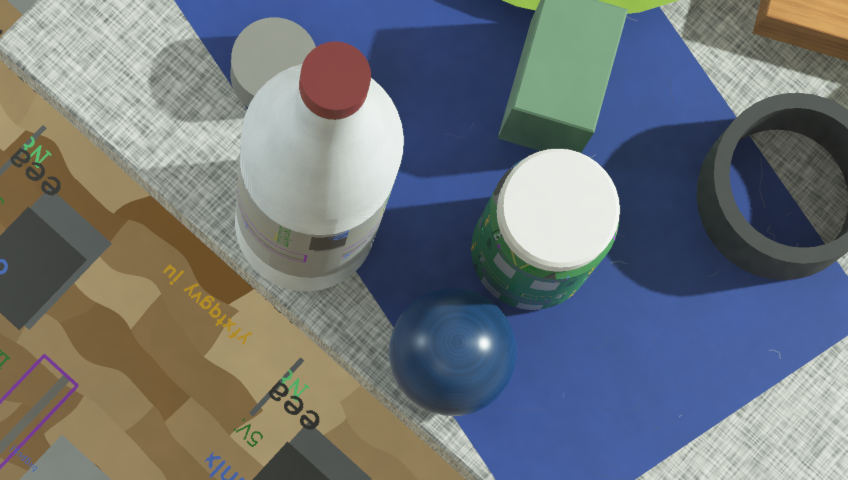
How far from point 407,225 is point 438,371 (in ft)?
0.356

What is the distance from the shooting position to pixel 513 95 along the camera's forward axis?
4.463 ft

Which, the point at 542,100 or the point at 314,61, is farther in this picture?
the point at 542,100

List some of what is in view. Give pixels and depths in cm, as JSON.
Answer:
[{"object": "bottle", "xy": [316, 169], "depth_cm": 115.9}]

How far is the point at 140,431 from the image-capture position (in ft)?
6.429

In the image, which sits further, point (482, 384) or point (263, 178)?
point (482, 384)

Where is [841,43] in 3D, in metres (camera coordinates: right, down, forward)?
(0.228, -0.107, 1.400)

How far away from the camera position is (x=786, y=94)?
1.368 meters

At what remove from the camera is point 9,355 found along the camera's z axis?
1.962 metres

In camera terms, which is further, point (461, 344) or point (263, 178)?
point (461, 344)

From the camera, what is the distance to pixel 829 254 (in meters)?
1.352

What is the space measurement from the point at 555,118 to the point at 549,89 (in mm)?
16

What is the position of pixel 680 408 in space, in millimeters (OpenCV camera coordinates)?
(138, 90, 1378)

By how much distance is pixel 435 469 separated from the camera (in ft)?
6.475

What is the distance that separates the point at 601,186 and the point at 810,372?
0.623ft

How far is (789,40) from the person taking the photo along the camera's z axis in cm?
141.8

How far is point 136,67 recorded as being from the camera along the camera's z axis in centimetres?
138.9

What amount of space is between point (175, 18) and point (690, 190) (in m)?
0.296
